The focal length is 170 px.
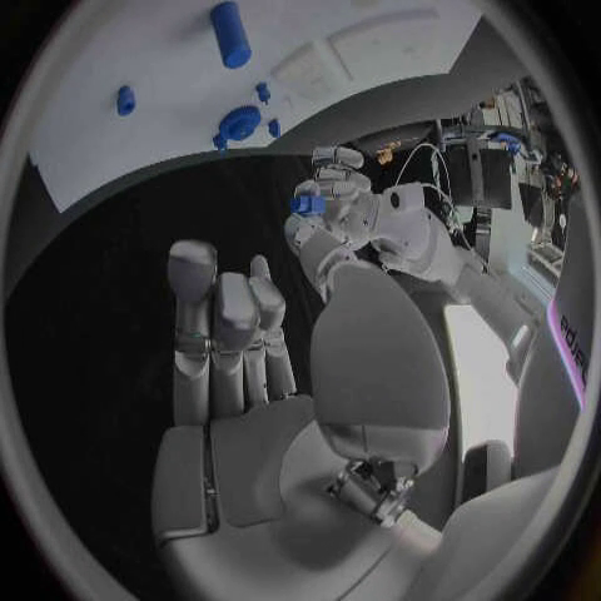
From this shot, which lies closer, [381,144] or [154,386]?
[154,386]

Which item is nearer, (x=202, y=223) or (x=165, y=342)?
(x=165, y=342)

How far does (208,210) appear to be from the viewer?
2.084 ft

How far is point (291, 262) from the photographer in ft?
3.541

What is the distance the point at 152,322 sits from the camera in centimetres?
45.6

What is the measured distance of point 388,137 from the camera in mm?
868

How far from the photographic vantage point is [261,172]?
867 millimetres

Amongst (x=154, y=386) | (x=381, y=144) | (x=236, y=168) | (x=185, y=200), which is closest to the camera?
(x=154, y=386)

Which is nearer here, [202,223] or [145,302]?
[145,302]

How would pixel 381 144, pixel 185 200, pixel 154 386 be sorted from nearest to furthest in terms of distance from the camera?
pixel 154 386 → pixel 185 200 → pixel 381 144

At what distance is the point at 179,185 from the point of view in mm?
503

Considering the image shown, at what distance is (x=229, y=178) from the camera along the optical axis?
2.330ft

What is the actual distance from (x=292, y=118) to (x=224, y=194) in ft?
1.868

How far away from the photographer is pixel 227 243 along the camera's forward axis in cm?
71.9

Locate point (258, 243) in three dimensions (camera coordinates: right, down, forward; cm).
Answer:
(-20.3, -23.7, 86.9)

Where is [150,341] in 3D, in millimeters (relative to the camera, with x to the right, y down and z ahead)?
(-504, 118, 446)

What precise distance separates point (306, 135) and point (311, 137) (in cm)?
3.0

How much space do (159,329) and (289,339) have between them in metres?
0.742

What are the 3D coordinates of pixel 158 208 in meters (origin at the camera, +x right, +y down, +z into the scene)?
(-0.510, -0.267, 0.464)

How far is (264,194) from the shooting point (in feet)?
2.935

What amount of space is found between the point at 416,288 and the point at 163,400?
273.2 cm

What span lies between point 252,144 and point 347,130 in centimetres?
30.8

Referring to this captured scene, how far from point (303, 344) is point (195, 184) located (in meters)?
1.004
